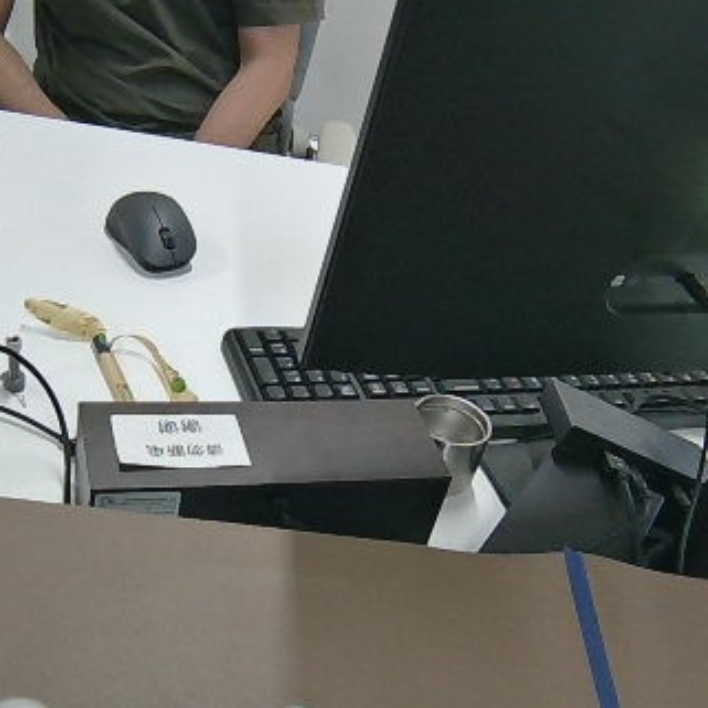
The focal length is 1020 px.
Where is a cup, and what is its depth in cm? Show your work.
Pixel: (453, 420)
Opposite edges: (446, 396), (474, 470)
Apparent size = √((474 - 446)² + (470 - 396)²) = 79 px
Physical size ≈ 5.8 cm
Depth = focal length × physical size / apparent size = 1020 × 5.8 / 79 = 74.9 cm
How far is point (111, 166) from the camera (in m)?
1.029
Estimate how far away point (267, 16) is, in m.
1.359
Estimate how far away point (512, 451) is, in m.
0.775
